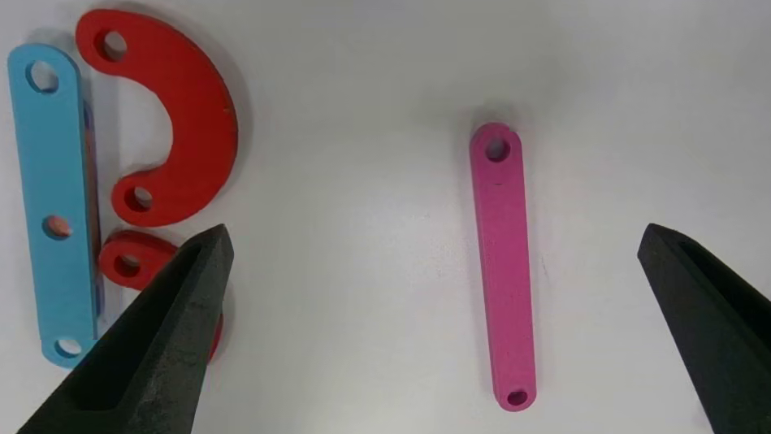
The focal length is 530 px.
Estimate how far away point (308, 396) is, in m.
0.234
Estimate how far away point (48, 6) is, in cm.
16.7
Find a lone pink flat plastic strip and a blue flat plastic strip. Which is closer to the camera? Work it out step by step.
Lone pink flat plastic strip: pixel (504, 268), depth ~ 20.9 cm
Blue flat plastic strip: pixel (54, 203), depth ~ 18.0 cm
Depths: 18.0 < 20.9
Answer: blue flat plastic strip
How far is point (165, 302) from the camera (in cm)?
9.5
